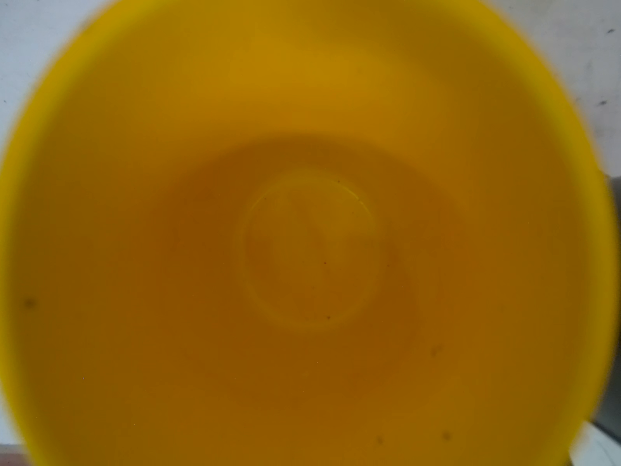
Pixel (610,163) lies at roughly 13.1cm from the camera.
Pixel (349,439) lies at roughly 6.5cm from the camera.
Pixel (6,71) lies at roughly 14.6cm from the camera.
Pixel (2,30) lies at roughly 14.6cm from the camera.
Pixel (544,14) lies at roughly 13.2cm from the camera.
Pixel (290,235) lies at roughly 12.1cm from the camera.
